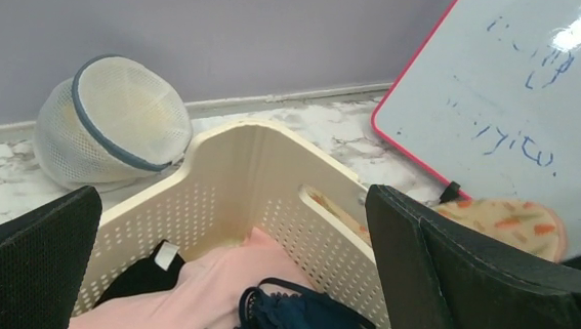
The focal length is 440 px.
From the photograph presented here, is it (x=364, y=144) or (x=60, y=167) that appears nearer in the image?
(x=60, y=167)

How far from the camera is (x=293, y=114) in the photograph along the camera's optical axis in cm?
71.7

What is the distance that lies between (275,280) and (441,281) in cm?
37.1

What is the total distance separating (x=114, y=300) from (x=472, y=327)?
35.2cm

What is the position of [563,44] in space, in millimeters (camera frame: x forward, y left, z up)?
(581, -345, 153)

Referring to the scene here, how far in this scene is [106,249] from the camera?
0.369 metres

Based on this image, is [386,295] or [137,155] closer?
[386,295]

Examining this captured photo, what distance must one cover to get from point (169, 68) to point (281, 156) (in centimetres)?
29.7

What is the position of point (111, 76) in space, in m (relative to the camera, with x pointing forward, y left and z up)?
(0.528, 0.222, 0.109)

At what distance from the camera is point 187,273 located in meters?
0.413

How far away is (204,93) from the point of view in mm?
691

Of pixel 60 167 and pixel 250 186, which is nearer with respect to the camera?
pixel 250 186

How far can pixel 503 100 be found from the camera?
61.3cm

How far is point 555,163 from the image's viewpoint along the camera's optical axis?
58.1 cm

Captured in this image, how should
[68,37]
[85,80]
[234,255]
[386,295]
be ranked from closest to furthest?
[386,295] < [234,255] < [85,80] < [68,37]

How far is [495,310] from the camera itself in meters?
0.078

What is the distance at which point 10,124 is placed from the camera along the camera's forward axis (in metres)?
0.588

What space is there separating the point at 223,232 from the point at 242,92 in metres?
0.292

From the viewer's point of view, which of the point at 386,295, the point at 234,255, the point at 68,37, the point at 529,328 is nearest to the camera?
the point at 529,328

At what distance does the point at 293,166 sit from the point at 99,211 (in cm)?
28.1

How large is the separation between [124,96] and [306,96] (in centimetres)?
31.9

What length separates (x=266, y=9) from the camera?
612mm

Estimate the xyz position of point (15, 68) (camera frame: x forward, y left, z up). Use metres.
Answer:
(0.538, 0.355, 0.124)
